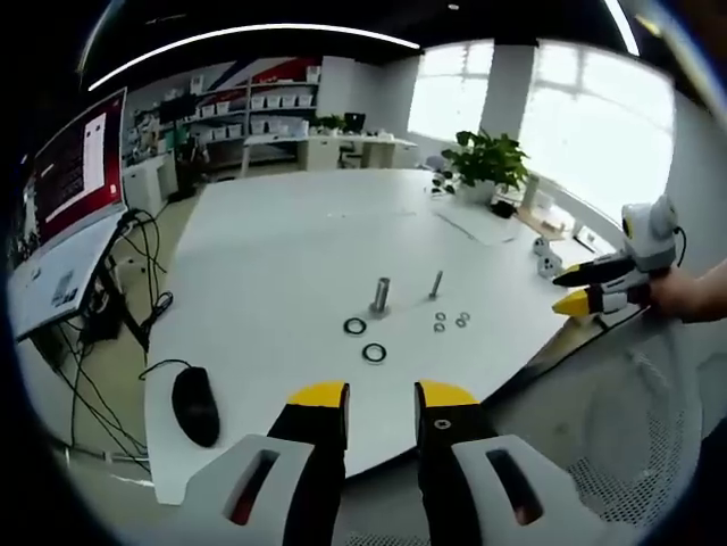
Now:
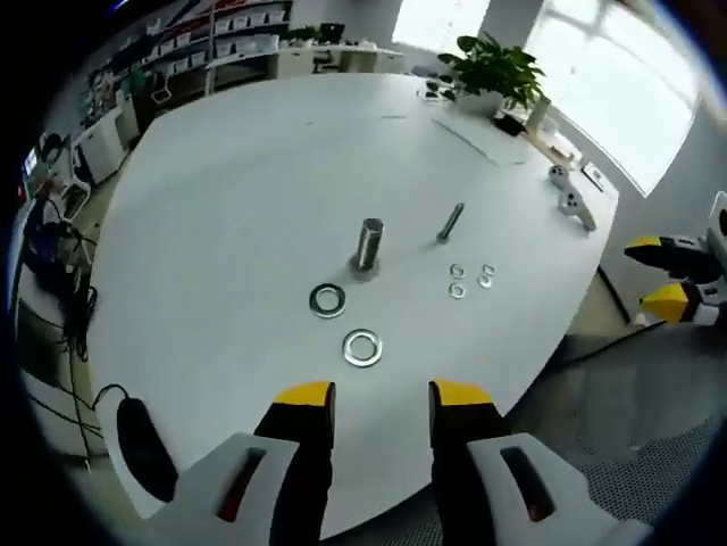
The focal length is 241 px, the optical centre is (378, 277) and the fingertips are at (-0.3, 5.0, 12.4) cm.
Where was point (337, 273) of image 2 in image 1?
[361, 312]
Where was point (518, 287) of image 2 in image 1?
[489, 327]
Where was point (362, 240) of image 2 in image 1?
[378, 291]
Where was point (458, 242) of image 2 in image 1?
[443, 299]
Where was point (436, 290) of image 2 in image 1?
[426, 326]
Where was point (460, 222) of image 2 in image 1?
[447, 286]
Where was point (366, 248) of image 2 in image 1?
[380, 295]
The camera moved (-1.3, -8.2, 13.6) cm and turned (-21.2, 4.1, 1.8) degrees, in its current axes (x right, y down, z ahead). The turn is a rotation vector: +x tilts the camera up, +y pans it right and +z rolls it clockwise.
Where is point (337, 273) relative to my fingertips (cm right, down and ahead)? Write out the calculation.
Match in image 1: (361, 312)
Lens distortion: small
Corrected for the turn = (361, 312) rotated by (21.2, -4.1, -1.8) degrees = (343, 222)
Shift in y = 222 - 273 = -51 px
Pixels from centre = 222 - 277 = -55 px
Depth = (focal length * move down - pixels from centre * move ahead) / shift = (241 * (-8.2) - (-55) * 13.6) / (-51) = (-1976.2 - (-748)) / (-51) = -1228.2 / (-51) = 24.1 cm
Right of the camera = (x - centre x) * depth / focal length = (337 - 378) * 24.1 / 241 = -4.1 cm
Down from the camera = (y - centre y) * depth / focal length = (273 - 277) * 24.1 / 241 = -0.4 cm
From the fingertips = (right, down, depth) - fingertips = (-4.1, -0.4, 24.1) - (-0.3, 5.0, 12.4) = (-3.8, -5.4, 11.7) cm
Would closing now pinch that exact spot? no
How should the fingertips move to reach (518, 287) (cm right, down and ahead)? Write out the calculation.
Match in image 1: (489, 327)
Lens distortion: too large to triangulate
Estimated depth ~ 28.4 cm
Right of the camera ~ 18.8 cm
Down from the camera ~ 1.3 cm
From the fingertips = (right, down, depth) - fingertips = (18.8, 1.3, 28.4) - (-0.3, 5.0, 12.4) = (19.1, -3.7, 16.0) cm
Would closing now pinch that exact spot? no
